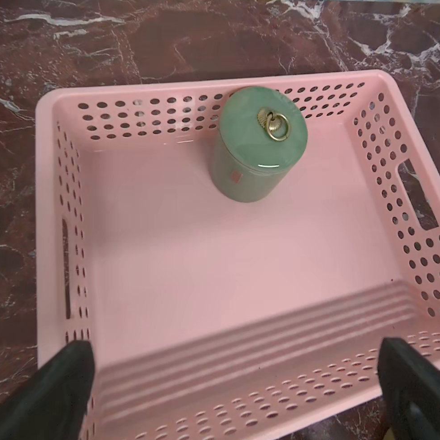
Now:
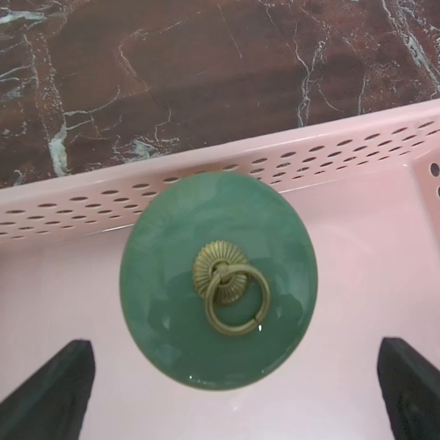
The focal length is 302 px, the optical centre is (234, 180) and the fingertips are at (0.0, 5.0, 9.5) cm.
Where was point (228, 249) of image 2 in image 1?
[272, 109]
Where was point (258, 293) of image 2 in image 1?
[285, 126]
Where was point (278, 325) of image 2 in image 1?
[293, 142]
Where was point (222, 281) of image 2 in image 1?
[272, 119]
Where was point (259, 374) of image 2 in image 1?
[286, 163]
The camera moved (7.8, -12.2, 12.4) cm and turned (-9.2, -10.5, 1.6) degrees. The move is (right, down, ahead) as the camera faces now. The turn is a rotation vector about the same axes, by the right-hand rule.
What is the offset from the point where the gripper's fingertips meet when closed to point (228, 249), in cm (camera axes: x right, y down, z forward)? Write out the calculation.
In image 1: (272, 109)
Lens distortion: small, but non-square pixels can throw off triangulation
Depth ≈ 11.2 cm
Right of the camera ≈ -0.2 cm
Down from the camera ≈ 2.4 cm
Offset = (right, down, depth) - fingertips = (-0.2, 2.4, 11.2) - (0.0, 5.0, 9.5) = (-0.2, -2.6, 1.7) cm
Between the fingers? no
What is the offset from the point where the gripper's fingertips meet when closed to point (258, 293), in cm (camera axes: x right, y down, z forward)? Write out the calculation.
In image 1: (285, 126)
Lens distortion: small, but non-square pixels can throw off triangulation
Depth ≈ 11.1 cm
Right of the camera ≈ 0.9 cm
Down from the camera ≈ 3.9 cm
Offset = (right, down, depth) - fingertips = (0.9, 3.9, 11.1) - (0.0, 5.0, 9.5) = (0.9, -1.1, 1.6) cm
Between the fingers? no
